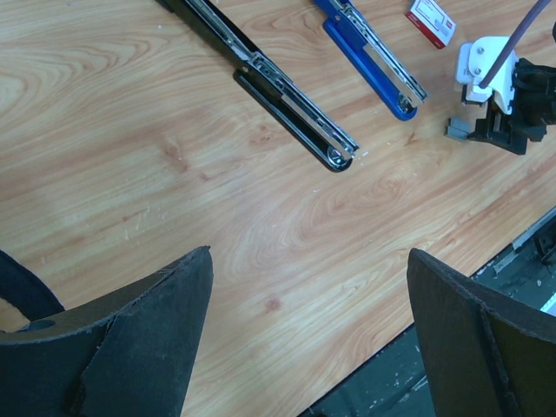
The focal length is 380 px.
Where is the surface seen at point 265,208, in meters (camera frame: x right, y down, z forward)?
(-0.012, 0.000, 0.378)

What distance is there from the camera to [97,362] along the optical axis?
7.1 cm

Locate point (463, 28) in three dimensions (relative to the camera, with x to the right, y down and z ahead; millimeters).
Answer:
(261, -254, 504)

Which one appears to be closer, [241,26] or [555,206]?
[241,26]

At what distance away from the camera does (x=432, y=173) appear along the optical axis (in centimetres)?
46.8

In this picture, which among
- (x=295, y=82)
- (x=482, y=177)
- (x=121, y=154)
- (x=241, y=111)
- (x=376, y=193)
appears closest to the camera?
(x=121, y=154)

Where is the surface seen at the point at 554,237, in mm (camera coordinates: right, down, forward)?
(438, 46, 552)

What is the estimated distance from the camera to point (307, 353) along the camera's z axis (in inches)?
15.27

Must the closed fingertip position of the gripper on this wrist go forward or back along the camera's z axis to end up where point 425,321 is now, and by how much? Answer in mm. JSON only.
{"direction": "back", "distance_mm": 28}

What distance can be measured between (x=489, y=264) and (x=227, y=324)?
0.375m

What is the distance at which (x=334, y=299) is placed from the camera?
1.323 feet

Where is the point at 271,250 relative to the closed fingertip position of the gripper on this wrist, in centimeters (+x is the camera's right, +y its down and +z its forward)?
(-1.8, 2.3, 23.0)

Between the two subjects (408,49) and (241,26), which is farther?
(408,49)

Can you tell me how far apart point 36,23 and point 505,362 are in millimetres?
380

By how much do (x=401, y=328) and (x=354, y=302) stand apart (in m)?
0.078

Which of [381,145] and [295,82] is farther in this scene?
[381,145]

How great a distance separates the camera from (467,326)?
8.9 cm

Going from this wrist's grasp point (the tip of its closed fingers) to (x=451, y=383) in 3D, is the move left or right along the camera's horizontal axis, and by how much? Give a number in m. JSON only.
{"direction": "right", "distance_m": 0.035}

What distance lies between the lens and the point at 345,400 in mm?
400

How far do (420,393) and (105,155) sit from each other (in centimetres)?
42.6

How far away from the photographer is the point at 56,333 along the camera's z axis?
71mm

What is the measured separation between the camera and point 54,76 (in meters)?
0.315

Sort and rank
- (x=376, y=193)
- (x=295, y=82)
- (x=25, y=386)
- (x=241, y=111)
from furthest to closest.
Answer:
(x=376, y=193) → (x=295, y=82) → (x=241, y=111) → (x=25, y=386)

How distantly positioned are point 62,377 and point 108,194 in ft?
0.943

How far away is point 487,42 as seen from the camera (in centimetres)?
33.8

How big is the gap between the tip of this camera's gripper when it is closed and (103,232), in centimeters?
23.3

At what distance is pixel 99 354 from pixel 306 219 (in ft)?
1.081
